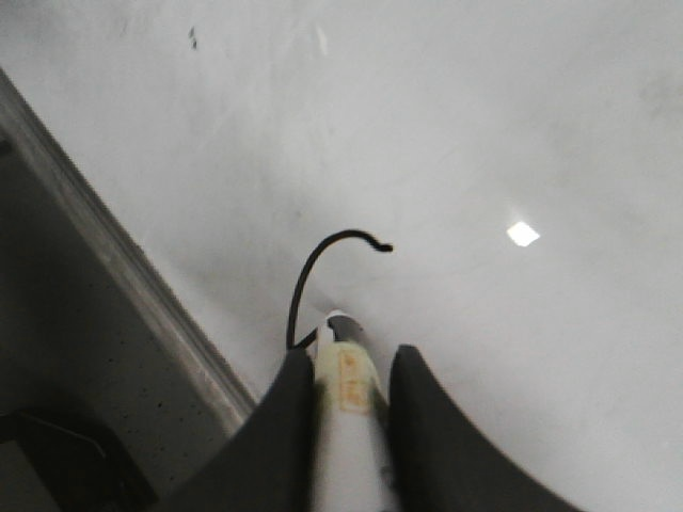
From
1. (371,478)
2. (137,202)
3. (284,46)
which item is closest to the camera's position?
(371,478)

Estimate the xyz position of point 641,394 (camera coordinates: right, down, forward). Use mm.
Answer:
(89, 45, 159)

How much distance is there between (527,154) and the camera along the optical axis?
0.165 meters

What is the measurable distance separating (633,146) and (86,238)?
0.721 ft

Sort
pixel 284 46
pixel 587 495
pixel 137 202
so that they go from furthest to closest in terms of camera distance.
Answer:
pixel 137 202 > pixel 284 46 > pixel 587 495

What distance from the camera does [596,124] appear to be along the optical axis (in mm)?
156

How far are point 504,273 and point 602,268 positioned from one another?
29 millimetres

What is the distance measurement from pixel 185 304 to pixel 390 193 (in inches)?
4.12

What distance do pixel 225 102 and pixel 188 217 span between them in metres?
0.050

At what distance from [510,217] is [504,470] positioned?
0.112m

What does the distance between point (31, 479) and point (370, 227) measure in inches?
33.37

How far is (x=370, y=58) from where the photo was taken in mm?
182

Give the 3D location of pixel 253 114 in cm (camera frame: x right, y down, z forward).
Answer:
(-3.6, -5.1, 20.3)

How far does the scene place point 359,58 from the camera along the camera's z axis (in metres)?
0.184

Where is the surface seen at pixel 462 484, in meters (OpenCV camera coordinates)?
(0.015, 0.030, 0.066)

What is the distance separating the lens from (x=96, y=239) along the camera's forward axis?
23.8cm

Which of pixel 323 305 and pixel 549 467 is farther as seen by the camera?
pixel 323 305

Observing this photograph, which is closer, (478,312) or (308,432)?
(308,432)

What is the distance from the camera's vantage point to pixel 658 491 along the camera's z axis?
0.160 meters

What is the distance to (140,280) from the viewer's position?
23.2 cm

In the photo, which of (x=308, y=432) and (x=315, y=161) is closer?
(x=308, y=432)

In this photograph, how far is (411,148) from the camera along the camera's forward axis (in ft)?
0.589

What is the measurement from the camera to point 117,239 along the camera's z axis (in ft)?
0.775
